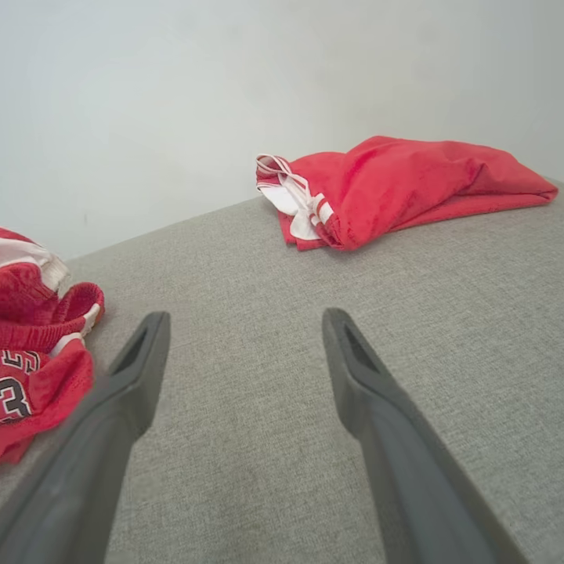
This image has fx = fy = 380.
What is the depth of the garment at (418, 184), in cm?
29.6
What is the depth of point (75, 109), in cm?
50.1
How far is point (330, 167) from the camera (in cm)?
34.0
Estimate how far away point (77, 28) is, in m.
0.459
